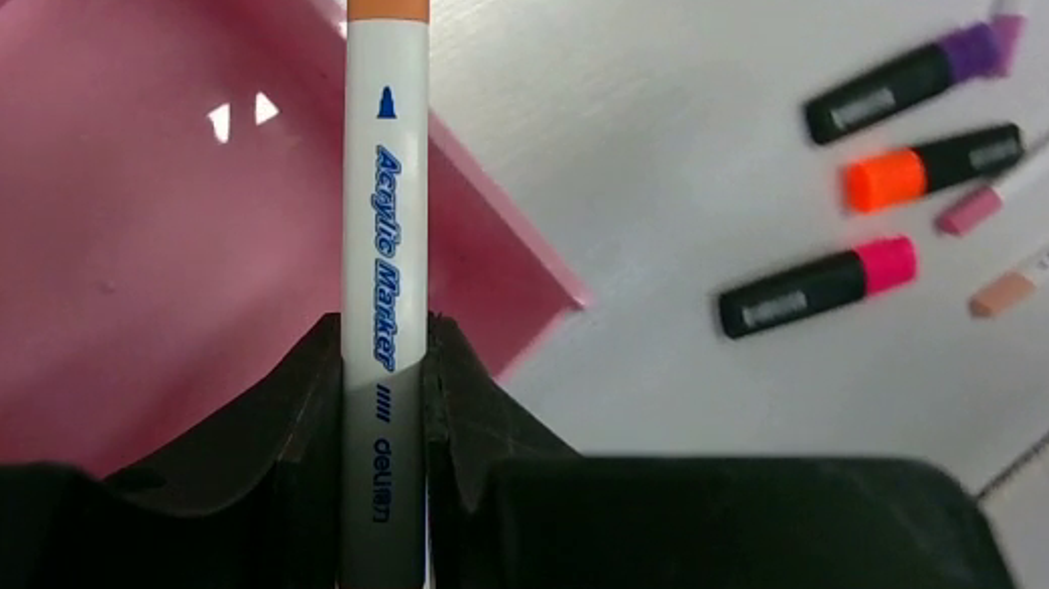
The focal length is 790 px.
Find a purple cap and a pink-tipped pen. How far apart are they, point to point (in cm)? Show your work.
Purple cap: at (973, 51), depth ≈ 38.3 cm
Pink-tipped pen: at (983, 202), depth ≈ 40.4 cm
Difference in the image plane ≈ 7.6 cm
Depth difference = 40.4 - 38.3 = 2.1 cm
Distance = √(difference in the image plane² + depth difference²) = √(7.6² + 2.1²) = 7.9 cm
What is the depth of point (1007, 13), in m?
0.404
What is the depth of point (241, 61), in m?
0.227
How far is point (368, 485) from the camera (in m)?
0.112
